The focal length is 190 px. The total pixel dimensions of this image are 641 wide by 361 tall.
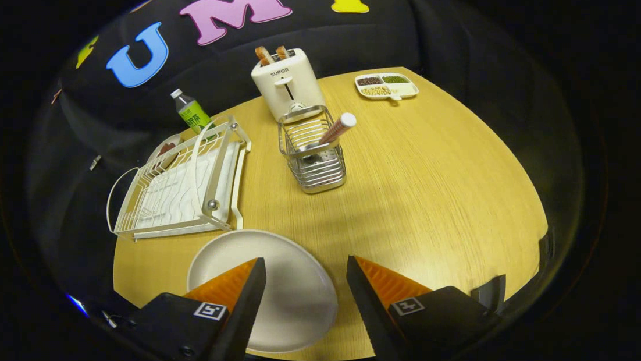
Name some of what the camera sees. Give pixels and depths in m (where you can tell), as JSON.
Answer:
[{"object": "wire basket", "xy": [313, 160]}, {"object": "white wire dish rack", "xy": [182, 181]}, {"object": "spoon", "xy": [336, 128], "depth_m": 0.156}, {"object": "round white plate", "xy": [284, 294], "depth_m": 0.186}]

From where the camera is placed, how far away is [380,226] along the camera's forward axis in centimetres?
22.0

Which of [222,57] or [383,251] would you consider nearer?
[383,251]

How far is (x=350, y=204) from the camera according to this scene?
0.249 meters

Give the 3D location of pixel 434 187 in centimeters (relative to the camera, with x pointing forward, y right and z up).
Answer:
(23.0, 15.7, -0.9)

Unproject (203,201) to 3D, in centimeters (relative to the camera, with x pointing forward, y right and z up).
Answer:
(20.9, -14.7, -2.9)

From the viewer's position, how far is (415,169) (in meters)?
0.255

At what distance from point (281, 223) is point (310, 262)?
3.29 inches

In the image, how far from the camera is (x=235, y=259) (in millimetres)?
224

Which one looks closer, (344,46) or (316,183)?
(316,183)

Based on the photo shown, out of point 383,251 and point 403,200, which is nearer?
point 383,251

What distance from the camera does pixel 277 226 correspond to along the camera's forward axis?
0.256m

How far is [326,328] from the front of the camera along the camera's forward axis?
0.144 meters

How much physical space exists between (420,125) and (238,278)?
0.367 meters

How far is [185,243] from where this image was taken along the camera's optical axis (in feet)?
0.903

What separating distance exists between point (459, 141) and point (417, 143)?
0.086 metres

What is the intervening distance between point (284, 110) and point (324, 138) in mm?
230

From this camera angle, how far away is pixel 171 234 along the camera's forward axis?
0.286 meters
